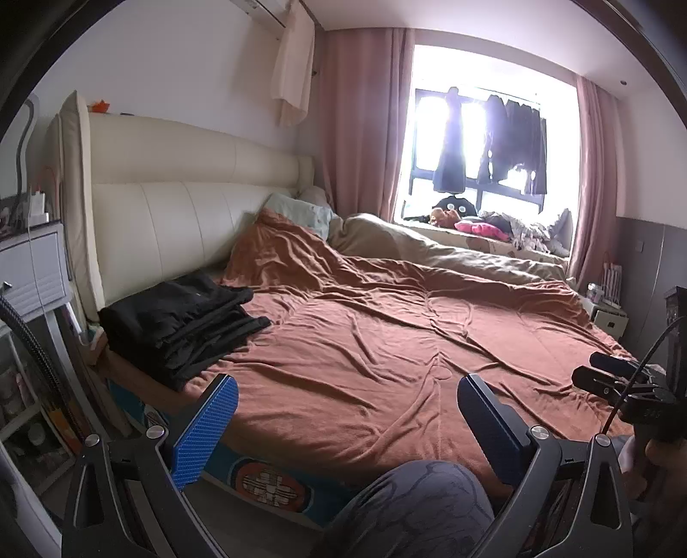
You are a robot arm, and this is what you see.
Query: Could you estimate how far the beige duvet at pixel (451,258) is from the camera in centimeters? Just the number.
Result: 133.3
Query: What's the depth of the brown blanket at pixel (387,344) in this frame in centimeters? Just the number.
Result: 64.2
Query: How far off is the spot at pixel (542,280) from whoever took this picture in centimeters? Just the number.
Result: 114.2
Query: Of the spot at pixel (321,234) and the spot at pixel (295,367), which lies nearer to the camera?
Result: spot at pixel (295,367)
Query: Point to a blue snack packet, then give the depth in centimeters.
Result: can't see any blue snack packet
